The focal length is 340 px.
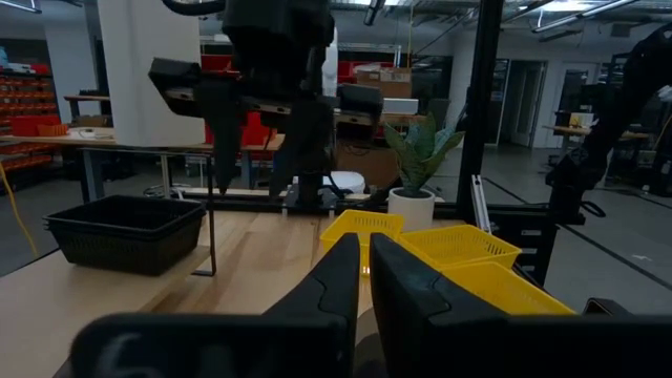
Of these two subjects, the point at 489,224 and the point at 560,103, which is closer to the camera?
the point at 489,224

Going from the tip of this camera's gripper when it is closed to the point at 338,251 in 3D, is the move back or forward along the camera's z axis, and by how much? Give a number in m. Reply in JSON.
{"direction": "back", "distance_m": 0.021}

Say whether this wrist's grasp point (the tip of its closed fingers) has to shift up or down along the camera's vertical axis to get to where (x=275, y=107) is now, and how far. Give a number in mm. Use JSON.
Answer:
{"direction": "up", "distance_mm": 89}

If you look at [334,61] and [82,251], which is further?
[334,61]

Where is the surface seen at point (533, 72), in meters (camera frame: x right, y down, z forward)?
(2.910, -1.782, 5.016)

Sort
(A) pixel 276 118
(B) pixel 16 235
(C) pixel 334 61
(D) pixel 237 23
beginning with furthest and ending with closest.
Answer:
(B) pixel 16 235
(C) pixel 334 61
(A) pixel 276 118
(D) pixel 237 23

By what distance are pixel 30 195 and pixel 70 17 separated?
205.3 centimetres

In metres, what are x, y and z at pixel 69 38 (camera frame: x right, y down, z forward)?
(-3.042, -1.749, 3.809)

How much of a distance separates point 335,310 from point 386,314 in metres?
0.030

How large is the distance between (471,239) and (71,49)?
490.3 centimetres

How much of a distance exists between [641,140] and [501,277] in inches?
206.65

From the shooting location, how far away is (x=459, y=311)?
0.197ft

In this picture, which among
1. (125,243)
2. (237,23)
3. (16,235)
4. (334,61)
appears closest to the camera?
(237,23)

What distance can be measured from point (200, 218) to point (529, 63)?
5782 millimetres

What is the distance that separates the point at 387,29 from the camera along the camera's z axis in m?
4.633

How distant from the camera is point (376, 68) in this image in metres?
2.558

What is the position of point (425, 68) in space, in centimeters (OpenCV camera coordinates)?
(120.0, -170.2, 465.6)

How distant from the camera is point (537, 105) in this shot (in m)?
5.112

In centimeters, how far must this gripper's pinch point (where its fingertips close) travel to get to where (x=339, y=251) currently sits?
2.4

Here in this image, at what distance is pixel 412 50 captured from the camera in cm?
462.5

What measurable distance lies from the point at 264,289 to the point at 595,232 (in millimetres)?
3614

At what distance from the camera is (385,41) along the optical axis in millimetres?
4659

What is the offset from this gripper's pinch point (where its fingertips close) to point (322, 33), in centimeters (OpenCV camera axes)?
(-2.1, -13.1, 12.9)

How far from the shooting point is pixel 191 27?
0.612 m

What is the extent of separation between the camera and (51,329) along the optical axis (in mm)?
322

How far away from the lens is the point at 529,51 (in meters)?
4.956

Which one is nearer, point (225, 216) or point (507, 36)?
point (225, 216)
